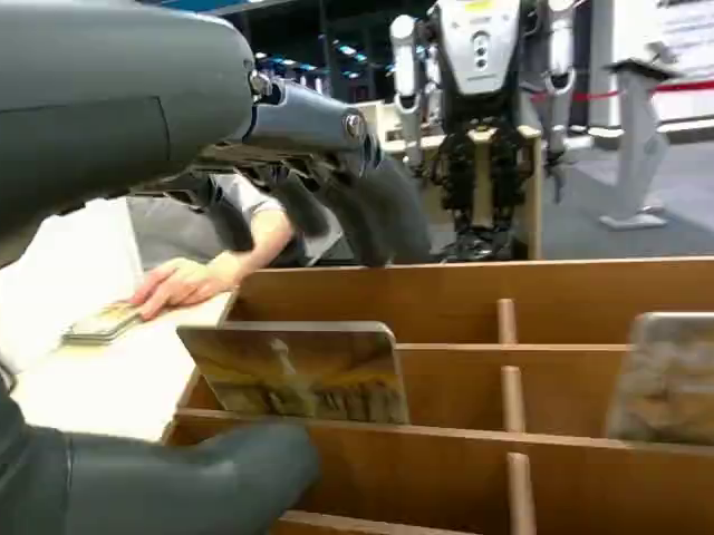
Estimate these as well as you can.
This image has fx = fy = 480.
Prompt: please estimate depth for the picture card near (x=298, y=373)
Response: About 4.2 inches.

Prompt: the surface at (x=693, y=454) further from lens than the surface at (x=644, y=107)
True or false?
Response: False.

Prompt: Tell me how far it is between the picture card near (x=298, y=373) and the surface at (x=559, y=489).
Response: About 2.5 inches.

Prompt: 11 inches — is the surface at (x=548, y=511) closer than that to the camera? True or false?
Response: True.

